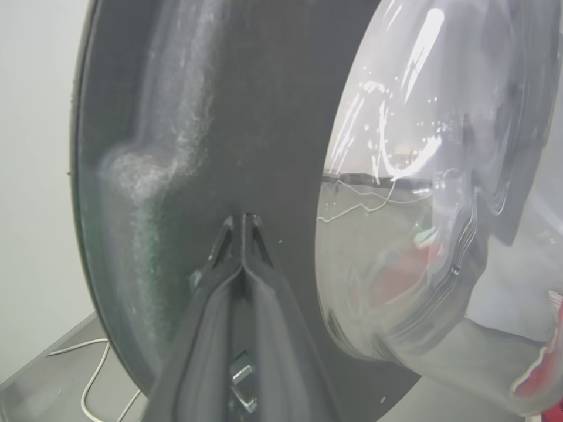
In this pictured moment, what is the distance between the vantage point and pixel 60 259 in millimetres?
614

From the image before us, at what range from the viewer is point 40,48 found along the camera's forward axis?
1.469 ft

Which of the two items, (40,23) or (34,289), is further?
(34,289)

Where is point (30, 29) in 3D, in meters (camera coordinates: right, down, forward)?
(-0.425, -0.309, 0.426)

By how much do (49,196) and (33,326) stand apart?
31.7cm

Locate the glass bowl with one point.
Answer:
(439, 205)

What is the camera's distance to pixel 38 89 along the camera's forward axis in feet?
1.544

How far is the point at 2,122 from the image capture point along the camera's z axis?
0.449 metres

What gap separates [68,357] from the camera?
0.723 m

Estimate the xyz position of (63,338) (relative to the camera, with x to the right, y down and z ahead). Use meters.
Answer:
(-0.553, 0.326, 0.678)

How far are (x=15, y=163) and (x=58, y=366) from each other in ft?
1.824

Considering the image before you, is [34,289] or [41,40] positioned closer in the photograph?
[41,40]

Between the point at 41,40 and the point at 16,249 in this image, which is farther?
the point at 16,249

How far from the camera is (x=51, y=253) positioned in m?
0.593

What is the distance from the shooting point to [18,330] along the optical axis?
58.0cm

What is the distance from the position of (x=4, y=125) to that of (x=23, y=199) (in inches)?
5.75

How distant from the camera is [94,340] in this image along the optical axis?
76.1 cm

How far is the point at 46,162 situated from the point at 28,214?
115mm

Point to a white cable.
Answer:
(94, 375)
